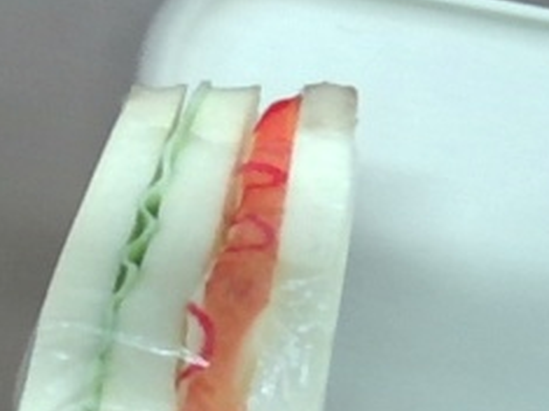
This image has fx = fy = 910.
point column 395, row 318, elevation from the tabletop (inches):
0.0
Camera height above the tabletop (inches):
11.0
